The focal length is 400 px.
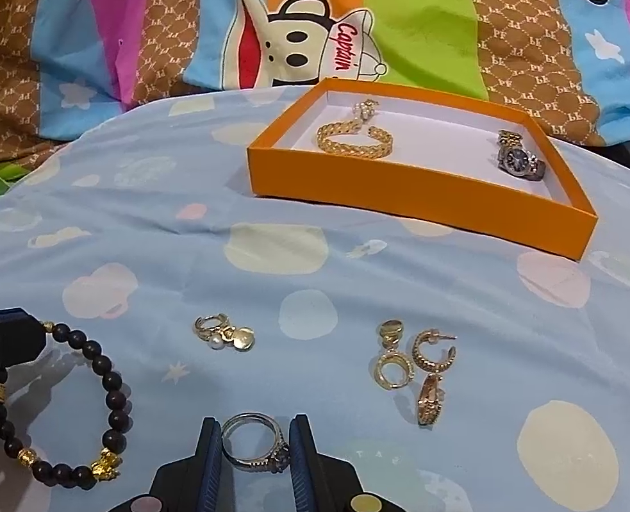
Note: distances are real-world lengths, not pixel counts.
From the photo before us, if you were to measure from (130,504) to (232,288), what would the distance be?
12.1cm

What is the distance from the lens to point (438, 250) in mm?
200

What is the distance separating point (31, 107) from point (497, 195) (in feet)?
2.10

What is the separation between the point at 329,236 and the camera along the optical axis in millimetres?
208

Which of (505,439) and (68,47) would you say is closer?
(505,439)

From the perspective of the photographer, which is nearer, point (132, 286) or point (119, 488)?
point (119, 488)

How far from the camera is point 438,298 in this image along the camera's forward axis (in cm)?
17.3

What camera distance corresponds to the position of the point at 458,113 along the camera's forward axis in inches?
14.30

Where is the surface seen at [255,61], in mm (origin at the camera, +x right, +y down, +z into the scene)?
(-71, -272, 497)

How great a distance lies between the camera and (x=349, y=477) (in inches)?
3.40

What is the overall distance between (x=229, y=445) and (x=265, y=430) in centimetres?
1.4

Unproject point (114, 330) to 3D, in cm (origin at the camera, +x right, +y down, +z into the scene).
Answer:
(-9.1, 3.2, 16.2)

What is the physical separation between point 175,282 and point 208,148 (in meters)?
0.16

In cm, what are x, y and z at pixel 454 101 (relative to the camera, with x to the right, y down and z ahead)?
(14.0, -15.7, 35.9)

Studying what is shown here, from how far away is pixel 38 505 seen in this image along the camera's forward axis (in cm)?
9.4

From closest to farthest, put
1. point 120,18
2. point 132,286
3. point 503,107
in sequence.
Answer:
point 132,286 → point 503,107 → point 120,18

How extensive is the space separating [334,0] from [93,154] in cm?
37.1

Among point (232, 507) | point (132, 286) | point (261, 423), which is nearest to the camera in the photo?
point (232, 507)

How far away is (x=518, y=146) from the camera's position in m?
0.31

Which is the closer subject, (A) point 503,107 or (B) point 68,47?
(A) point 503,107

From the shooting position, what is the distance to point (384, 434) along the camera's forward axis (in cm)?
12.3

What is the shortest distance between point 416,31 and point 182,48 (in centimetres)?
33.3

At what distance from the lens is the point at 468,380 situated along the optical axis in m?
0.14
